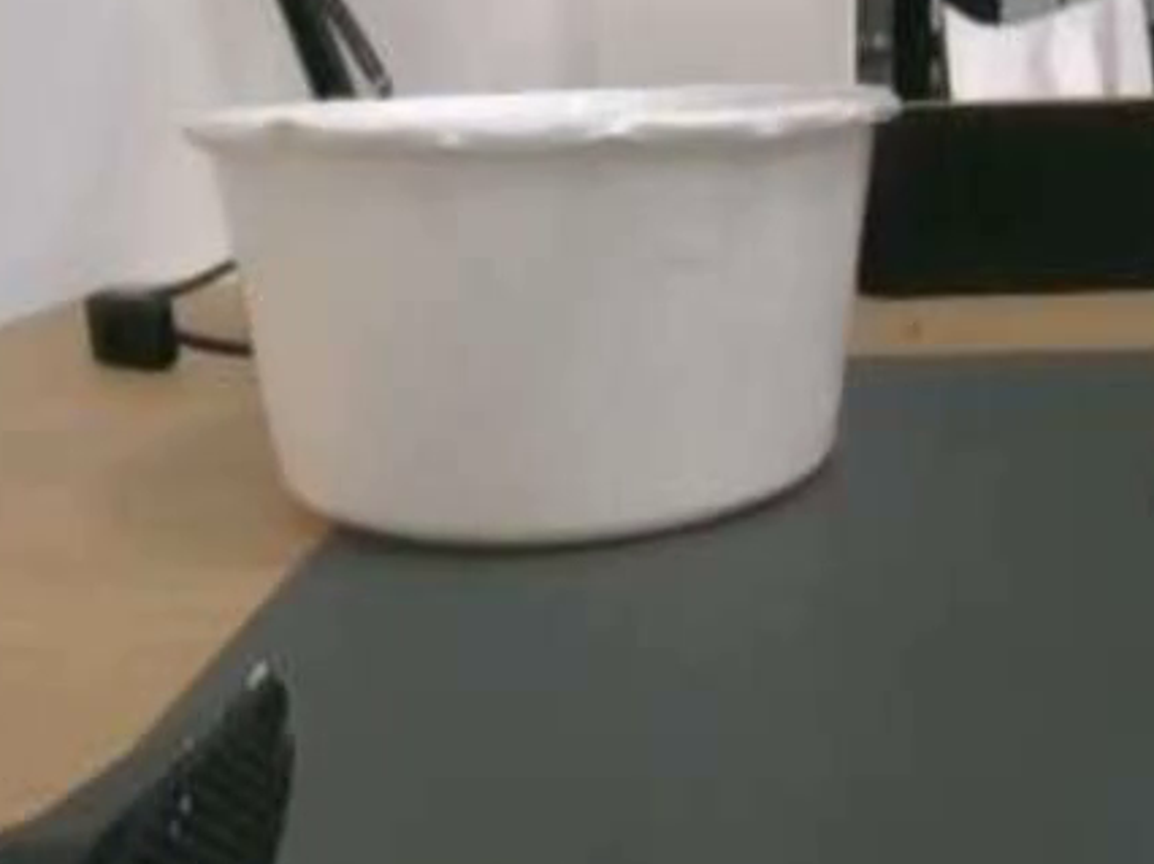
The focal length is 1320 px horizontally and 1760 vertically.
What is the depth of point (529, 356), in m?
0.383
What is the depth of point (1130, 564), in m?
0.429
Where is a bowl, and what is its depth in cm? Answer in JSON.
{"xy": [559, 312], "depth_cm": 37.7}
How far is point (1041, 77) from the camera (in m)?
0.796
